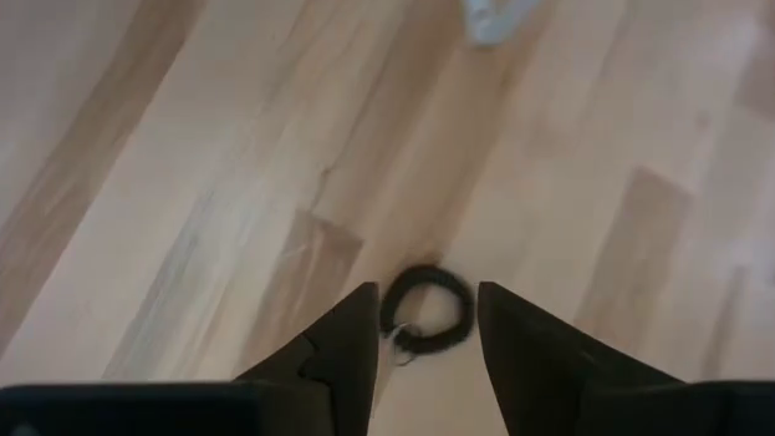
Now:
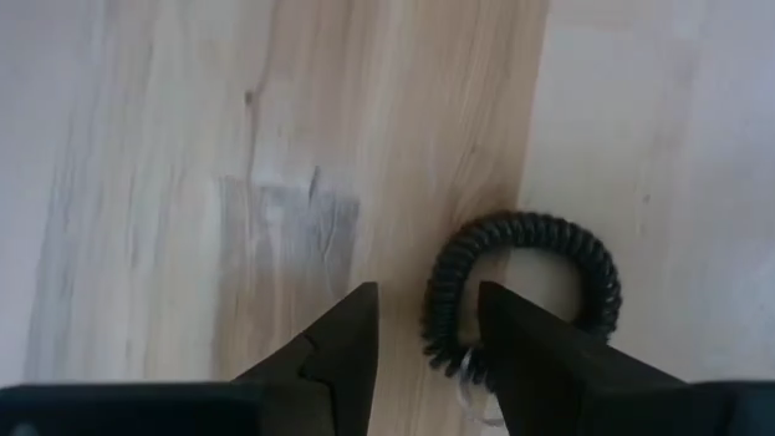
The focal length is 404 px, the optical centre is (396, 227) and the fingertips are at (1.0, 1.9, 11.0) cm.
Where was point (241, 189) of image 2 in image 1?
[306, 217]
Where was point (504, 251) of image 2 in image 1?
[428, 285]
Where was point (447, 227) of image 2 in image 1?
[402, 266]
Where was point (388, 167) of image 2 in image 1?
[383, 228]
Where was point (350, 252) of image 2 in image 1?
[350, 269]
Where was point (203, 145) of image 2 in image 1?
[293, 188]
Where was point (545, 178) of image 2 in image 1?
[461, 252]
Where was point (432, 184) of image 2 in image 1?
[404, 240]
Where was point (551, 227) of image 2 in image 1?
[454, 279]
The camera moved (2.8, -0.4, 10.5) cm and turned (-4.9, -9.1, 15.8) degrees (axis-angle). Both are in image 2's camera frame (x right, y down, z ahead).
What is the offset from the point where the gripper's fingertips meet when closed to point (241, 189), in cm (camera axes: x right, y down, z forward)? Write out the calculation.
Same point in image 1: (306, 217)
Lens distortion: small
With the camera's turn undone = (306, 217) rotated by (4.9, 9.1, -15.8) degrees = (367, 199)
Parallax in x = 367 - 241 = 126 px
Pixels from centre = 367 - 396 = -29 px
Depth = (focal length * move right - pixels from centre * move ahead) / parallax = (404 * 2.8 - (-29) * 10.5) / 126 = (1131.2 - (-304.5)) / 126 = 1435.7 / 126 = 11.4 cm
Right of the camera = (x - centre x) * depth / focal length = (241 - 396) * 11.4 / 404 = -4.4 cm
Down from the camera = (y - centre y) * depth / focal length = (189 - 227) * 11.4 / 404 = -1.1 cm
Offset = (right, down, depth) - fingertips = (-4.4, -1.1, 11.4) - (1.0, 1.9, 11.0) = (-5.4, -3.0, 0.4) cm
Is that point where the fingertips would close? no
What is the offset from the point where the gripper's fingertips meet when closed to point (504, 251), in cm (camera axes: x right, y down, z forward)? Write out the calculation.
Same point in image 1: (428, 285)
Lens distortion: small
With the camera's turn undone = (428, 285) rotated by (4.9, 9.1, -15.8) degrees = (503, 232)
Parallax in y = 232 - 251 = -19 px
Pixels from centre = 232 - 227 = 5 px
Depth = (focal length * move down - pixels from centre * move ahead) / parallax = (404 * (-0.4) - 5 * 10.5) / (-19) = (-161.6 - 52.5) / (-19) = -214.1 / (-19) = 11.3 cm
Right of the camera = (x - centre x) * depth / focal length = (504 - 396) * 11.3 / 404 = 3.0 cm
Down from the camera = (y - centre y) * depth / focal length = (251 - 227) * 11.3 / 404 = 0.7 cm
Offset = (right, down, depth) - fingertips = (3.0, 0.7, 11.3) - (1.0, 1.9, 11.0) = (2.0, -1.2, 0.3) cm
Is that point where the fingertips would close? maybe
